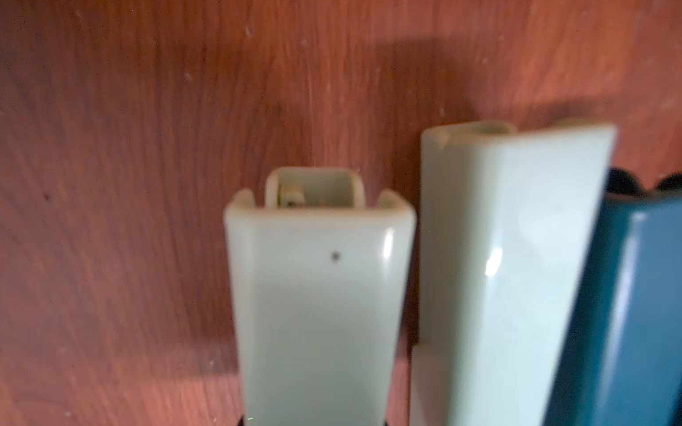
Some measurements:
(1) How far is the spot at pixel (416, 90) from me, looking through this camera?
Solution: About 9.0 cm from the camera.
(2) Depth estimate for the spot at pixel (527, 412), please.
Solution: Roughly 8.1 cm.
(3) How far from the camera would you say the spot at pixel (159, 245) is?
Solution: The camera is 9.0 cm from the spot at pixel (159, 245).
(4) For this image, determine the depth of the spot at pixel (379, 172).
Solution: 9.5 cm from the camera.
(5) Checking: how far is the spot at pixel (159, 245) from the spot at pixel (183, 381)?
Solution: I'd say 5.1 cm.
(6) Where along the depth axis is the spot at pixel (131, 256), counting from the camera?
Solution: 8.9 cm.
